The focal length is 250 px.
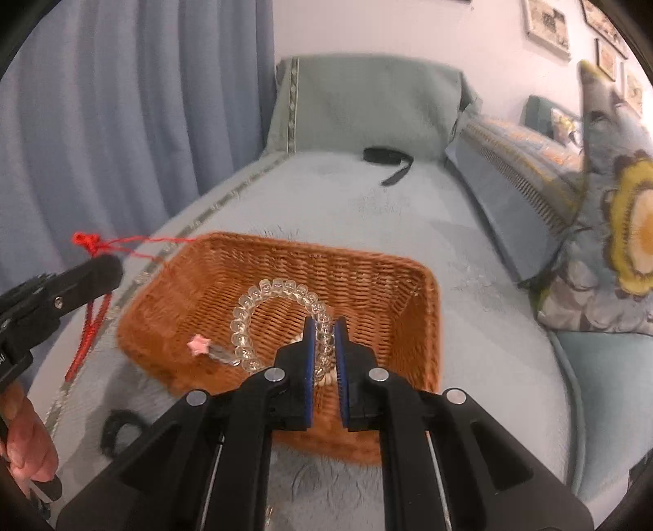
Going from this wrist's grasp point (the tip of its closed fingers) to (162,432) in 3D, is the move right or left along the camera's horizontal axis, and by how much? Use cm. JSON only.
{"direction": "left", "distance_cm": 4.6}

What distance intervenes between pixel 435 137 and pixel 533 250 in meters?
0.692

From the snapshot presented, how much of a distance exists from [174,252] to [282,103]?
0.832 m

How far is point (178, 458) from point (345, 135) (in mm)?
1031

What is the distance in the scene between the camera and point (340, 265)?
0.265 meters

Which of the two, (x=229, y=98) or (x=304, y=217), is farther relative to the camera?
(x=229, y=98)

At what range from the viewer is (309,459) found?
159 mm

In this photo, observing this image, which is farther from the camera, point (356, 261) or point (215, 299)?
point (215, 299)

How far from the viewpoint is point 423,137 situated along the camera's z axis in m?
0.827

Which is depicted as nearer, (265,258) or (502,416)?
(502,416)

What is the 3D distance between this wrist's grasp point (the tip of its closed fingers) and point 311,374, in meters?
0.048

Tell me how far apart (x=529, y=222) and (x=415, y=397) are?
0.444m

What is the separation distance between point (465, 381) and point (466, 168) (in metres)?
0.676

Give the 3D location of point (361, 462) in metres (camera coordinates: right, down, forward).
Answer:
(0.021, 0.117, 0.115)

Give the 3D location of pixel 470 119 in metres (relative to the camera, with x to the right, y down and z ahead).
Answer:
(0.542, -0.545, 0.709)

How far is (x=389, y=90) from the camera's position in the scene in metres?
0.778

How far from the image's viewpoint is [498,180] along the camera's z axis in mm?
459

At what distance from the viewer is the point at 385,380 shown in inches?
2.96

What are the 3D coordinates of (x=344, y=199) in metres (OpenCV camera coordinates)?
(0.042, -0.142, 0.531)

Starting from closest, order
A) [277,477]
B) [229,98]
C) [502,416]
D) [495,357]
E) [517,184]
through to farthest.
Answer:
[277,477] < [502,416] < [495,357] < [517,184] < [229,98]

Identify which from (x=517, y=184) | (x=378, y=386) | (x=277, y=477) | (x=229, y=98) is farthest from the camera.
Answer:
(x=229, y=98)

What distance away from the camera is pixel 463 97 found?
0.750m

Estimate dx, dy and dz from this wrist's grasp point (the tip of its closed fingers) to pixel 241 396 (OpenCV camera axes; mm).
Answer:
(-27, 3, -63)

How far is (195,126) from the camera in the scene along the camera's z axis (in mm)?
607

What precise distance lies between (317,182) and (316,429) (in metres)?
0.587

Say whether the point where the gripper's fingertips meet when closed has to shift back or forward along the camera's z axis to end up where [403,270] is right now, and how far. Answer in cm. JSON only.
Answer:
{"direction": "forward", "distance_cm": 11.6}

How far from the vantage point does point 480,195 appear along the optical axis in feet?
1.756
